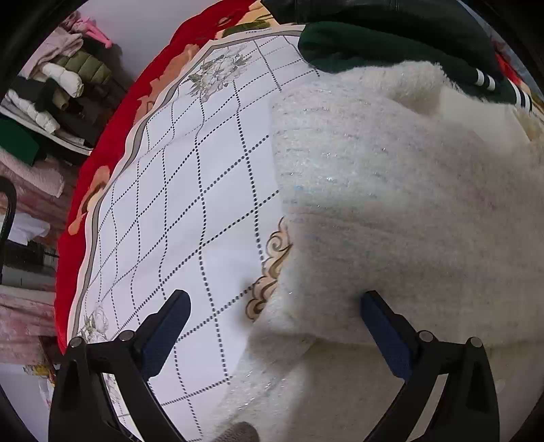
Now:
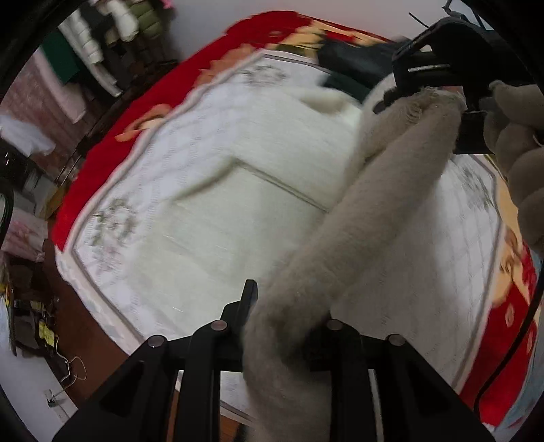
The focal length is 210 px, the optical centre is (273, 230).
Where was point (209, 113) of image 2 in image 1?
[149, 161]
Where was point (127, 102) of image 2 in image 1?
hidden
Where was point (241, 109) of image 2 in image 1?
[189, 139]
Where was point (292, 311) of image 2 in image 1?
moved
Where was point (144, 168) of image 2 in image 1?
[100, 271]
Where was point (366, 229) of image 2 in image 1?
moved
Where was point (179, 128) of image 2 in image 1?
[119, 199]
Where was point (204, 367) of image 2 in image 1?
on the gripper
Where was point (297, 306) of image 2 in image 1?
moved
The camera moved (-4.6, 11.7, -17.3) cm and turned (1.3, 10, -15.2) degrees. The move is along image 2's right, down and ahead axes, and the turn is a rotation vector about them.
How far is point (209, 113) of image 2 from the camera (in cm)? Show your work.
In image 1: (149, 161)
Lens distortion: too large to triangulate
Depth ~ 39.5 cm
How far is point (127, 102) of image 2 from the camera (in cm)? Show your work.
In image 1: hidden, so can't triangulate
Depth ~ 104.4 cm
